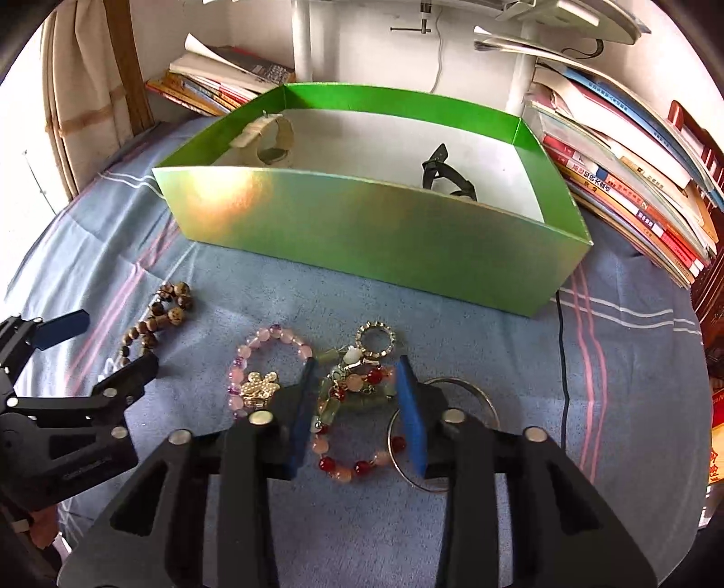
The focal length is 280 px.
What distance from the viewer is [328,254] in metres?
0.168

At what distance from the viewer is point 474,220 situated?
0.384ft

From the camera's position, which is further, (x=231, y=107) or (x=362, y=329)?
(x=231, y=107)

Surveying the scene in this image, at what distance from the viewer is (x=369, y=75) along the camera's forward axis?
38.9 cm

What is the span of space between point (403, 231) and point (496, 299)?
7.5 centimetres

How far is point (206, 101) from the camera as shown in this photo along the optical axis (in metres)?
0.342

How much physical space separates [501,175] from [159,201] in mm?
385

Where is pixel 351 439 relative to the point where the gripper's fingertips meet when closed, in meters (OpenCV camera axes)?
(-0.004, 0.035, -0.006)

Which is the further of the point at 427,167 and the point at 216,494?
the point at 427,167

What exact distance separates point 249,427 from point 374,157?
0.897 ft

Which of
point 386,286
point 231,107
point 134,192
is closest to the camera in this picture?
point 386,286

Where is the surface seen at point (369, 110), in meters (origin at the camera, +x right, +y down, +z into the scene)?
(0.012, -0.203, 0.260)

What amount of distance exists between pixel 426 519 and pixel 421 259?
0.137 m

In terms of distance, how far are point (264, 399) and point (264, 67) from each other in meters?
0.519

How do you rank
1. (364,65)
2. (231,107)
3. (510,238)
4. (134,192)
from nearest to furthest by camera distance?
(510,238) < (134,192) < (231,107) < (364,65)

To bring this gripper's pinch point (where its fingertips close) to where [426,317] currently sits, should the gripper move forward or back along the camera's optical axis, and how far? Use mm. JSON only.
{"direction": "forward", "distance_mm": 35}

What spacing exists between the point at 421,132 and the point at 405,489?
1.032 ft

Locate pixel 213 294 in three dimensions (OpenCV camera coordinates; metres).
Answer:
(-0.098, 0.000, 0.171)

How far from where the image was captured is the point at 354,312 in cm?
16.6

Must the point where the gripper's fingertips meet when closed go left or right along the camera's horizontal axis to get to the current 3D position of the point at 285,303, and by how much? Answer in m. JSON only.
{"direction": "left", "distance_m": 0.046}

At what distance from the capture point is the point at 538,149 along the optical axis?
174 millimetres

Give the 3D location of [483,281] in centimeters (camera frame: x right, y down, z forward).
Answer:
(7.2, -0.7, 14.8)

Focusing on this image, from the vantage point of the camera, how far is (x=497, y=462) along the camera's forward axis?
0.061 m

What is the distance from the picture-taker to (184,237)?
20.4 centimetres

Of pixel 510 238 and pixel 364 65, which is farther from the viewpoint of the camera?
pixel 364 65

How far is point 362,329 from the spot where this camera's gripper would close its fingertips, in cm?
3.0

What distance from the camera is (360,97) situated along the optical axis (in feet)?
0.814
